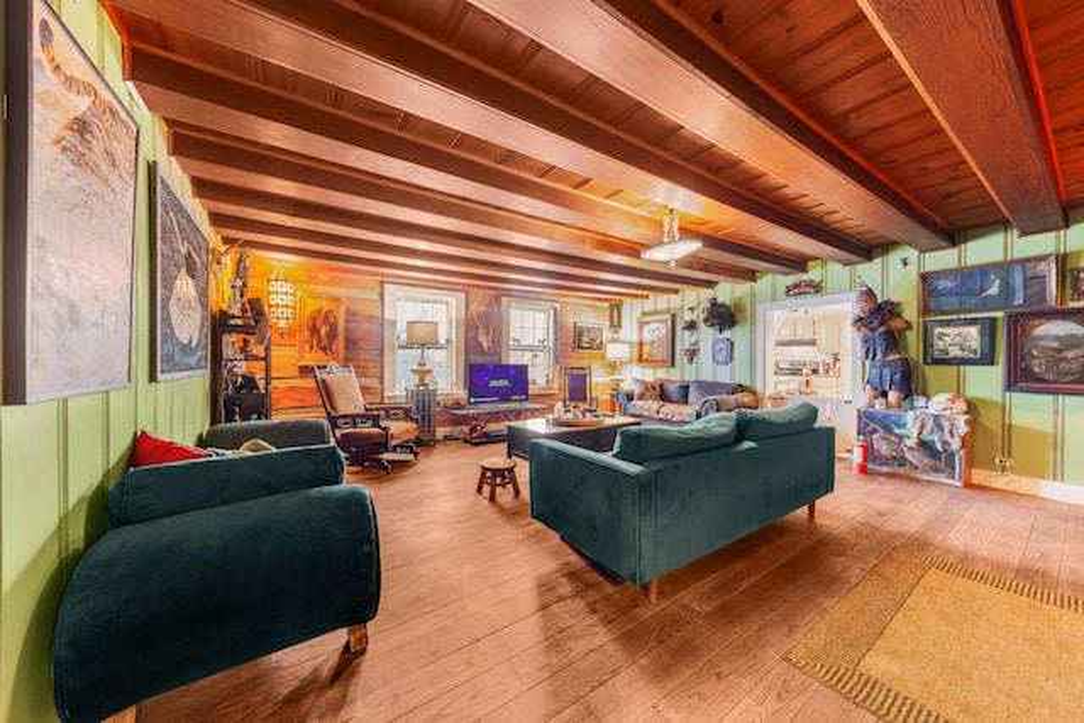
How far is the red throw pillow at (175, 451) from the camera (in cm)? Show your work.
Endpoints: (129, 464), (213, 454)
Physical size ≈ 34.2 cm
Apparent size = √((213 - 129)² + (464 - 454)²) = 85 px
Focal length ≈ 400 px
Distance = focal length × physical size / apparent size = 400 × 34.2 / 85 = 160.9 cm
